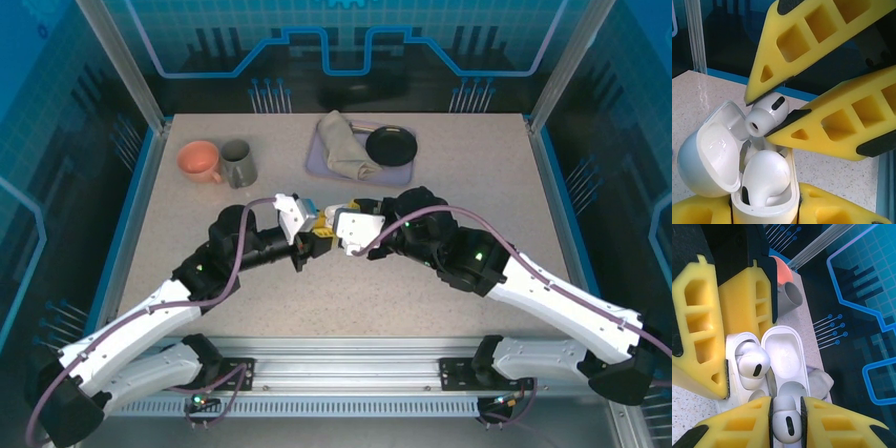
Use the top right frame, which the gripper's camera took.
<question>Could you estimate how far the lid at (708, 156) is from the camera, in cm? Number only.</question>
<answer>6.2</answer>
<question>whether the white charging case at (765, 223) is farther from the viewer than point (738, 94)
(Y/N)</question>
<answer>N</answer>
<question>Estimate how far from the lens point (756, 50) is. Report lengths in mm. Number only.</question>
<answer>774</answer>
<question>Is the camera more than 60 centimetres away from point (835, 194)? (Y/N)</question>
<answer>N</answer>
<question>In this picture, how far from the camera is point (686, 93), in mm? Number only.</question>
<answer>697</answer>
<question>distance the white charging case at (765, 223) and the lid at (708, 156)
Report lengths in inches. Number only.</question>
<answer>1.0</answer>
